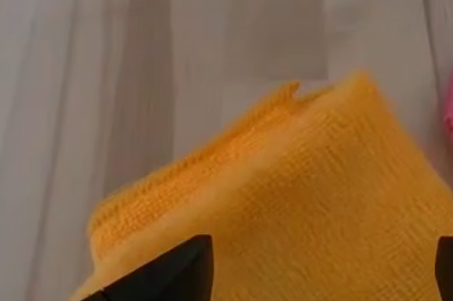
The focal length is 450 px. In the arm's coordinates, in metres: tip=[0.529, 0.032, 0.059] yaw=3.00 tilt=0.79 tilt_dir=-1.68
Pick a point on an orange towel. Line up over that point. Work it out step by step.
Orange towel: at (313, 192)
Spot straight below the gripper: (333, 274)
Gap right in the picture: about -0.005 m
Gap up in the picture: about 0.020 m
Picture right, in the arm's axes = (cos(yaw), sin(yaw)) = (cos(3.00), sin(3.00)) = (-0.990, 0.141)
Picture up, in the arm's axes = (-sin(yaw), cos(yaw)) = (-0.141, -0.990)
Move = gap right * picture right + gap up * picture up = -0.005 * (-0.990, 0.141) + 0.020 * (-0.141, -0.990) = (0.002, -0.021) m
Target = tip + move = (0.529, 0.032) + (0.002, -0.021) = (0.531, 0.011) m
Distance to move = sqrt(0.002^2 + (-0.021)^2) = 0.021 m
Lined up before the move (within 0.02 m)? 0.021 >= 0.02, so no
